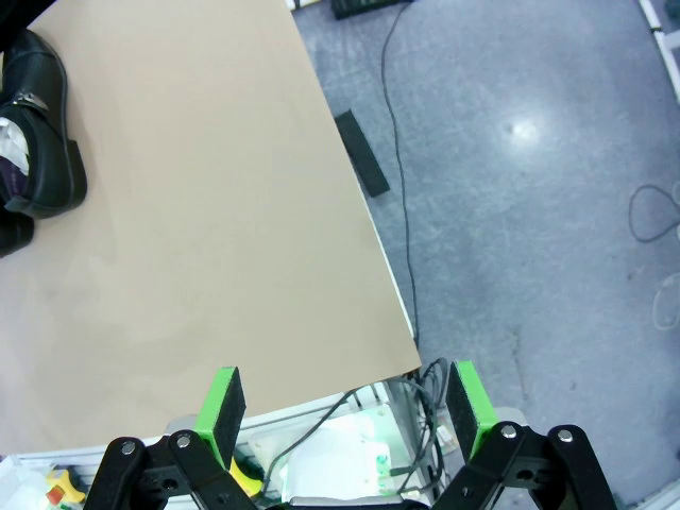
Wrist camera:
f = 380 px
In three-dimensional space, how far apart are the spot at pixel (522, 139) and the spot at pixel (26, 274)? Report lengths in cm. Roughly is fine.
137 cm.

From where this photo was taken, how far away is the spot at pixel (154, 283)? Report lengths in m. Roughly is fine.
0.39 m.

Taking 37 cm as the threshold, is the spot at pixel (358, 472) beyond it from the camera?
Yes.

